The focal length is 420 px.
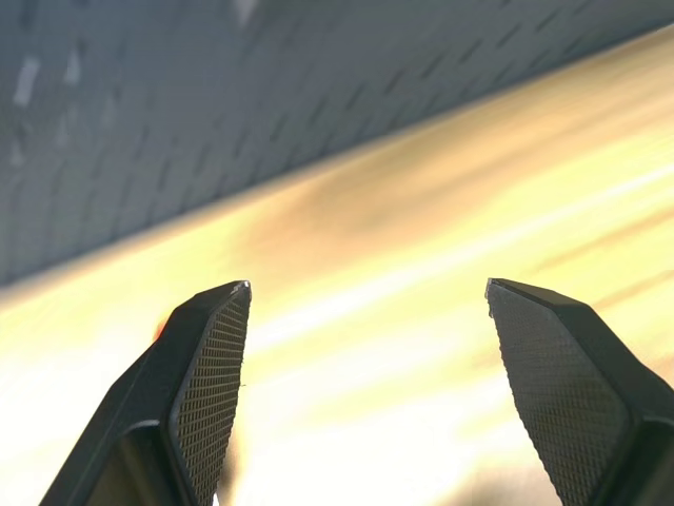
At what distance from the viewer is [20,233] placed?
0.278 metres

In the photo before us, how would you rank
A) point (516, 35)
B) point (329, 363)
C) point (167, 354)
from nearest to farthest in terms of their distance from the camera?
point (167, 354), point (329, 363), point (516, 35)

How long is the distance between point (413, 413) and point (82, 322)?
8.57 inches

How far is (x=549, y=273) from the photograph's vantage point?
211mm

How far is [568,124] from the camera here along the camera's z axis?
261mm

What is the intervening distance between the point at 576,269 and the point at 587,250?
1.3cm

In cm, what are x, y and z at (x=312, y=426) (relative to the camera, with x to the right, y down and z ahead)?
(-1.1, 8.3, 19.7)

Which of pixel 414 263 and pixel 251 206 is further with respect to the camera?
pixel 251 206

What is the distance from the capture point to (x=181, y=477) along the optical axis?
0.204ft

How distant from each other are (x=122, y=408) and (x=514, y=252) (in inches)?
8.11

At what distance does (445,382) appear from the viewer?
0.194 meters

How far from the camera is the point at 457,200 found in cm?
24.9

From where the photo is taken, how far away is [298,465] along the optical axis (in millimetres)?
189

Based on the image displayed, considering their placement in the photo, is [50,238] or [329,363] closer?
[329,363]

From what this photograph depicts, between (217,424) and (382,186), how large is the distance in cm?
21.4

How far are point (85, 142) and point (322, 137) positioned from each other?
148 mm

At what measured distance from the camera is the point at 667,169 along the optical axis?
0.228m

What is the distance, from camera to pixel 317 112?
10.88 inches

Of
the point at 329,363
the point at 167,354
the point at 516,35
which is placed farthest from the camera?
the point at 516,35

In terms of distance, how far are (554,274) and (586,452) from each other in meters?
0.162

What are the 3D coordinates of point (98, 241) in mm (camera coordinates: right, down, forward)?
(-176, -9, 304)

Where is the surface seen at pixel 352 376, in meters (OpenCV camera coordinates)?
(0.008, 0.061, 0.206)

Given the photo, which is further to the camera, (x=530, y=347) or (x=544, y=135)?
(x=544, y=135)
